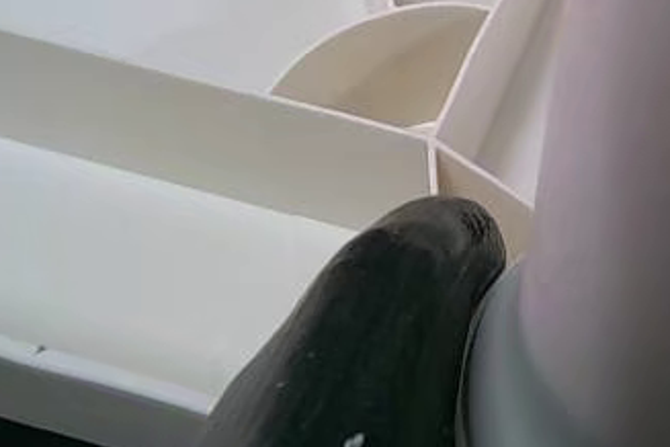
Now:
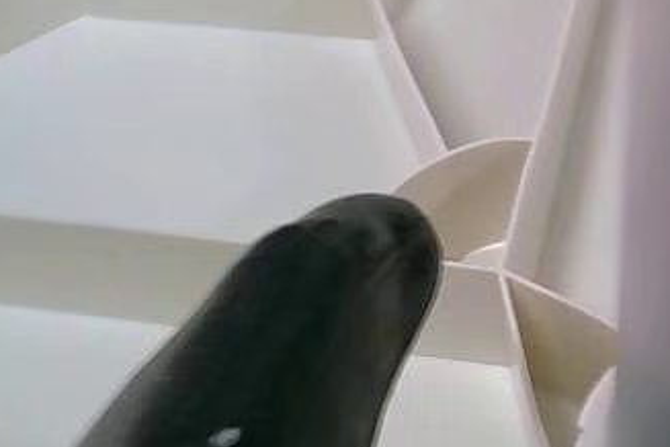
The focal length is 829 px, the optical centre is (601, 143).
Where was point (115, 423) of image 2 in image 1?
on the gripper
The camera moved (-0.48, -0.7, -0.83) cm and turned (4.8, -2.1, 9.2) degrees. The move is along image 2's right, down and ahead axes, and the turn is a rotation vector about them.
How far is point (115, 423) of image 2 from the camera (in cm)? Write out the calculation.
Match in image 1: it moves with the camera, so can't triangulate
Depth by eye ≈ 5.9 cm
